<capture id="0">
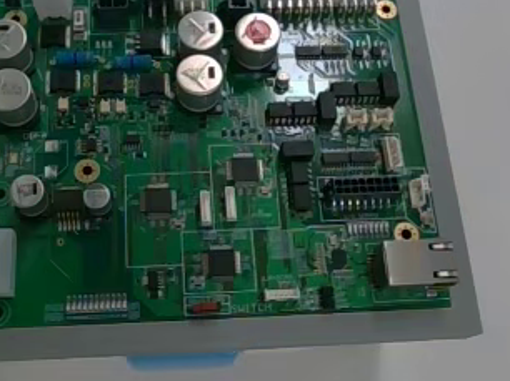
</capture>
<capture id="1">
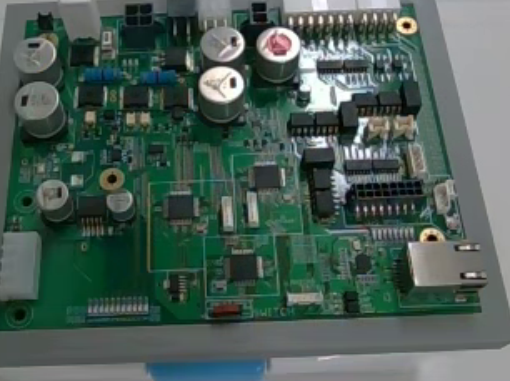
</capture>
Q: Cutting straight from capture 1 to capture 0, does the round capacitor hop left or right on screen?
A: left
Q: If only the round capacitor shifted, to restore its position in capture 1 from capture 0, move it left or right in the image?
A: right
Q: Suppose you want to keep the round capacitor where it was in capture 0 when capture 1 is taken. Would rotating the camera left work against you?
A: yes
